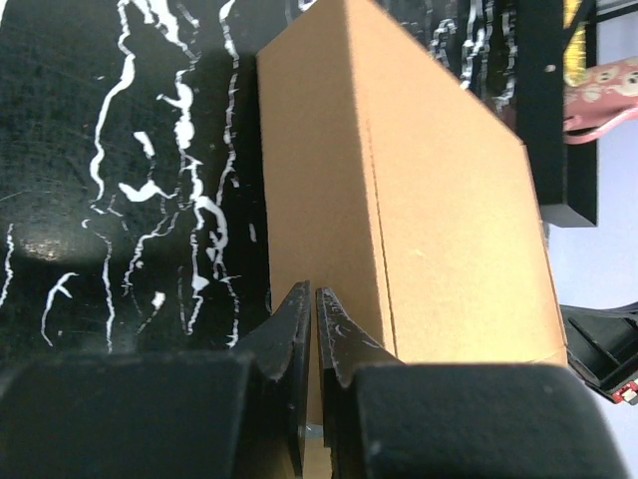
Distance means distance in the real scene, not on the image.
Say how far point (358, 338) is from point (413, 106). Reply in plain English. Just about 14.6cm.
the depth at point (190, 302)? Reply in plain English. Roughly 18.4cm.
Which one is closer up, point (16, 32) or point (220, 336)? Reply in plain English. It looks like point (16, 32) is nearer.
Where along the depth axis is point (358, 338), counting from the camera? Reply in plain English. Somewhere near 9.4cm.
Depth estimate for point (134, 72), please. Reply in plain English. It's about 15.9cm away.
Depth of point (558, 137) from the viewer? Reply in plain English. It's 41.6cm away.
